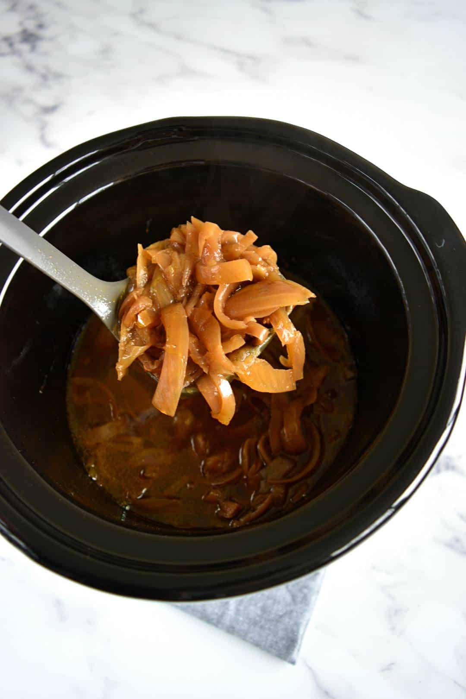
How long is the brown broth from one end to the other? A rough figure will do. About 20 cm
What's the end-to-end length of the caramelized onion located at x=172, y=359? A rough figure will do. About 7 cm
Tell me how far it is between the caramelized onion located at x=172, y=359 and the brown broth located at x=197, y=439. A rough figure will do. About 9 cm
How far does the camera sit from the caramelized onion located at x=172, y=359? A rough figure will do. About 58 cm
